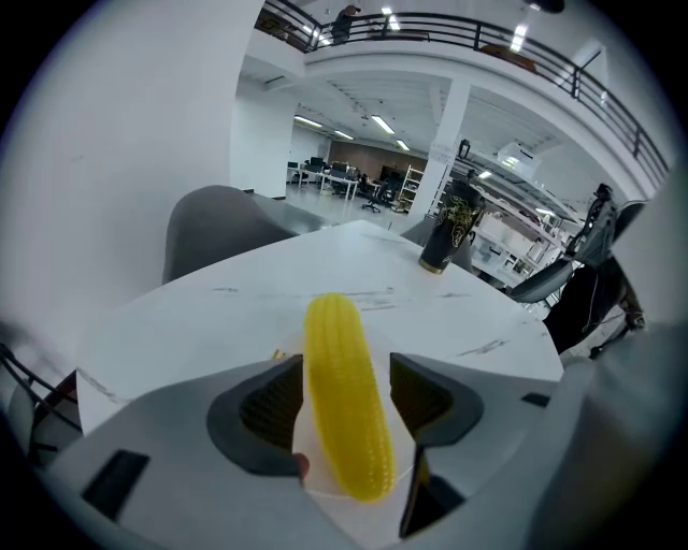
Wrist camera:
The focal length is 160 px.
the surface at (x=382, y=368) depth: 152 mm
which farther the surface at (x=450, y=241) or the surface at (x=208, y=324): the surface at (x=450, y=241)
depth to the surface at (x=319, y=268): 268 mm
depth reading for the surface at (x=413, y=183): 4498 mm
camera-to-surface at (x=255, y=191) distance: 3452 mm
